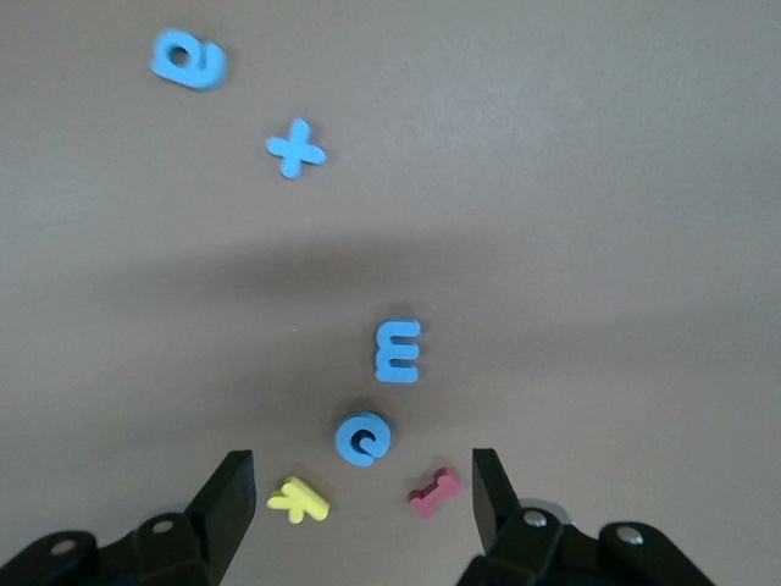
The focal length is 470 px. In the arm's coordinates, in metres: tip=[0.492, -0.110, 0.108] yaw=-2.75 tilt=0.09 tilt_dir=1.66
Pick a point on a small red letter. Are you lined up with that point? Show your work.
Small red letter: at (433, 491)
Going straight down, the gripper lands at: (377, 360)
Error right in the image ≈ 0.033 m
Error up in the image ≈ -0.085 m
Image right, in the arm's axes = (cos(yaw), sin(yaw)) = (cos(-2.75), sin(-2.75)) = (-0.924, -0.382)
Image up, in the arm's axes = (-sin(yaw), cos(yaw)) = (0.382, -0.924)
Move = error right × image right + error up × image up = 0.033 × (-0.924, -0.382) + (-0.085) × (0.382, -0.924) = (-0.063, 0.066) m
Goal = tip + move = (0.492, -0.110) + (-0.063, 0.066) = (0.429, -0.044) m
Length of the move = √((-0.063)² + 0.066²) = 0.091 m
Lined up (within 0.02 m)? 0.091 ≥ 0.02, so no
